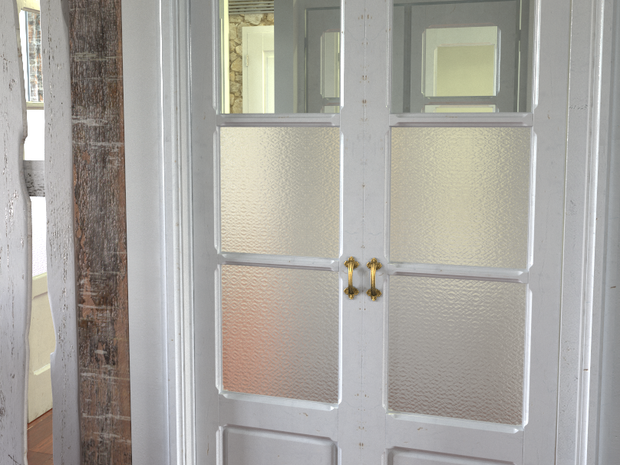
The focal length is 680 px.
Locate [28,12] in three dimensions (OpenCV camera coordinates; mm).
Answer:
(-1394, -1084, 3252)

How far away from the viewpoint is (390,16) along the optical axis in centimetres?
180

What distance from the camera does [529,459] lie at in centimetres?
189

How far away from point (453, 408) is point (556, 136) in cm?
79

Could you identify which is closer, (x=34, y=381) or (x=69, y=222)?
(x=69, y=222)

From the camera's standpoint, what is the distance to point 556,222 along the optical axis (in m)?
1.77

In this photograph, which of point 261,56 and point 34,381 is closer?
point 261,56

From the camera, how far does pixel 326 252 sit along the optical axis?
1959 millimetres

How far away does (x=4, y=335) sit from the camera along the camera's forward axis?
2277 mm

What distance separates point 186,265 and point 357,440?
2.33ft

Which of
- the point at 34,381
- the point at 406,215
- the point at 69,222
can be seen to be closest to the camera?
the point at 406,215

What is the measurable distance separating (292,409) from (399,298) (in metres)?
0.47

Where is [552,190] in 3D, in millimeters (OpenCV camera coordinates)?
(623, -108, 1759)

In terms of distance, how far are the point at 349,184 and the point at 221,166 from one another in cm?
39

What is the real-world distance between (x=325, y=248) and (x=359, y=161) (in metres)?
0.27

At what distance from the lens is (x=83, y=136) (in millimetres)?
2036

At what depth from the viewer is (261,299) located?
6.67 feet

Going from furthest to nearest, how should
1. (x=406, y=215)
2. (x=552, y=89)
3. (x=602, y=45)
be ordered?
(x=406, y=215)
(x=552, y=89)
(x=602, y=45)

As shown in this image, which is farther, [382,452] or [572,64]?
[382,452]

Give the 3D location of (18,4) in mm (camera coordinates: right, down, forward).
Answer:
(-1402, -1097, 3163)

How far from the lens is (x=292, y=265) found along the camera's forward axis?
197cm

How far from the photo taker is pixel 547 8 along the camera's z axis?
1690mm

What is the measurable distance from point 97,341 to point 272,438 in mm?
619
